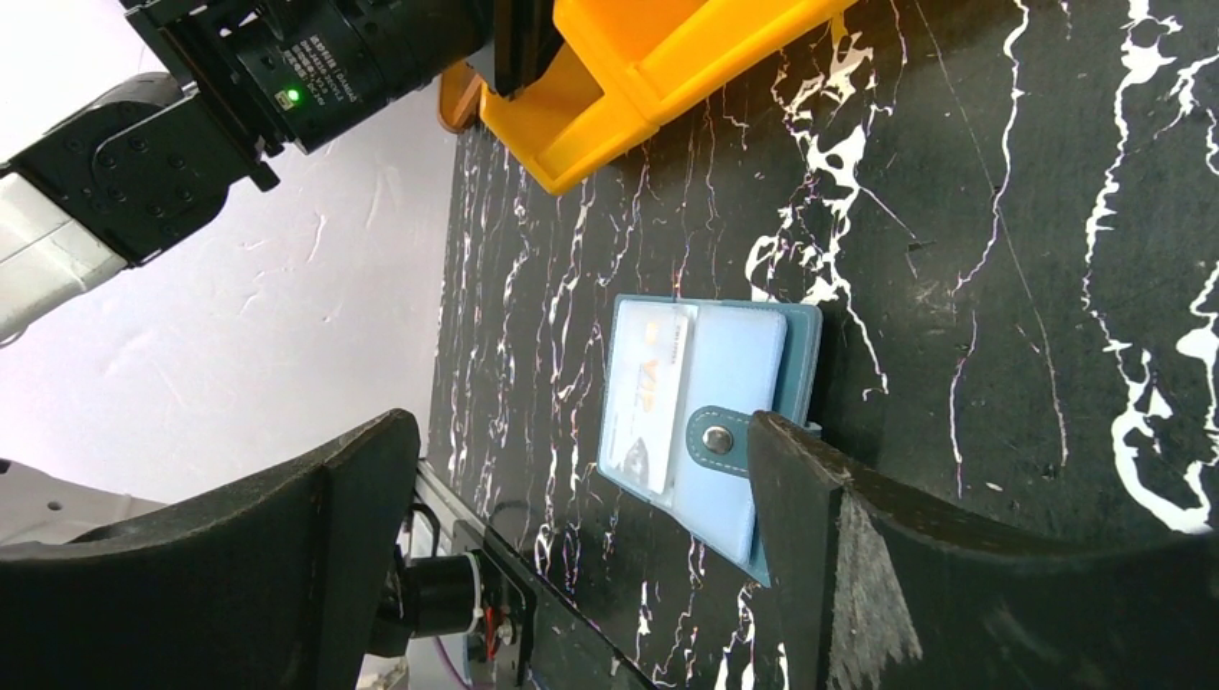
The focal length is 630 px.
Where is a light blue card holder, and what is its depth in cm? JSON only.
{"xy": [751, 338], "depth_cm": 24.2}
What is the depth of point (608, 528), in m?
0.355
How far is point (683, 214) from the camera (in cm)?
31.5
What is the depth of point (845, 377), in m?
0.218
